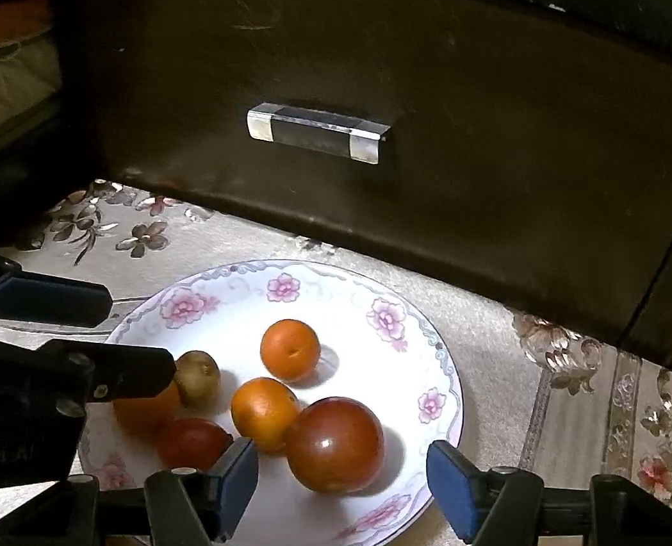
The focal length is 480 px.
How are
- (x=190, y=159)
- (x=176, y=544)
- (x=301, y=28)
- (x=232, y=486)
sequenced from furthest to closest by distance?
(x=190, y=159)
(x=301, y=28)
(x=232, y=486)
(x=176, y=544)

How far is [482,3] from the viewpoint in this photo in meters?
0.206

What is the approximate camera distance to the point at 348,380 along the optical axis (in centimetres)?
24.0

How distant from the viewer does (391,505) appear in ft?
0.558

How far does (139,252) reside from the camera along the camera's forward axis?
33.3 centimetres

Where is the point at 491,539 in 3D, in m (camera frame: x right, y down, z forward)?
(0.025, 0.042, 0.064)

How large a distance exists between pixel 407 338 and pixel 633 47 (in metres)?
0.193

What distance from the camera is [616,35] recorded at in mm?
181

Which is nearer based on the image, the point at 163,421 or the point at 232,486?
the point at 232,486

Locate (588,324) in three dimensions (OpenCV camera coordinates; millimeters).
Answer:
(163, 29, 274)

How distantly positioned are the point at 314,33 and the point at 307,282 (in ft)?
0.491

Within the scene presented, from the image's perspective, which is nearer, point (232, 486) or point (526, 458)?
point (232, 486)

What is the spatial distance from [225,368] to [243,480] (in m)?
0.137

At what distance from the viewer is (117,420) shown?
0.197 m

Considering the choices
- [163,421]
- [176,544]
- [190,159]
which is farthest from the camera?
[190,159]

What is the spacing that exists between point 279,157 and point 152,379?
20.0 cm

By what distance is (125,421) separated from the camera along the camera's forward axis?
19.1cm

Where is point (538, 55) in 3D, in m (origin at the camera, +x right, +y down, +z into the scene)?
(0.100, -0.114, 0.208)

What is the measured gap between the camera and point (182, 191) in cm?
37.9

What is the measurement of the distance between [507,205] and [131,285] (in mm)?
248

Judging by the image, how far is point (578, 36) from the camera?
0.192m

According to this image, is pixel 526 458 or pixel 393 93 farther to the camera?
pixel 393 93

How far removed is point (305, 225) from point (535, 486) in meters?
0.272
